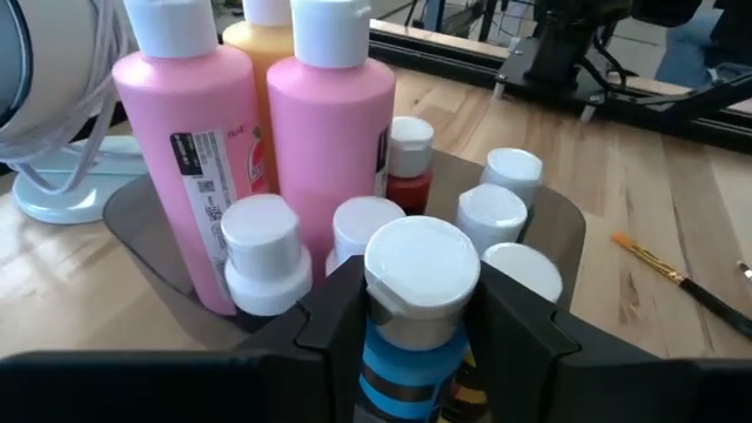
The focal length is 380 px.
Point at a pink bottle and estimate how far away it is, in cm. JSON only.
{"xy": [183, 81], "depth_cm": 12.8}
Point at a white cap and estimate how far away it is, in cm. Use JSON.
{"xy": [173, 25], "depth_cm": 12.3}
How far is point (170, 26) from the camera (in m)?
0.122
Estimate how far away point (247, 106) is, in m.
0.146
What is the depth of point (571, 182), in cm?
34.2
